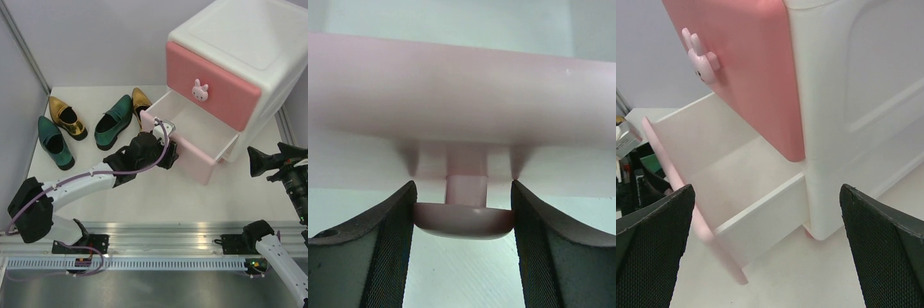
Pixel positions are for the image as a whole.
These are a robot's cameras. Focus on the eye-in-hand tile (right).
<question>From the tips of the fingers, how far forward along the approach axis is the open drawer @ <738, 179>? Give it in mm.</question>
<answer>Something like 243 mm.</answer>
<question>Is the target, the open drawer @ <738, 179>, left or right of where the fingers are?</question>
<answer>Left!</answer>
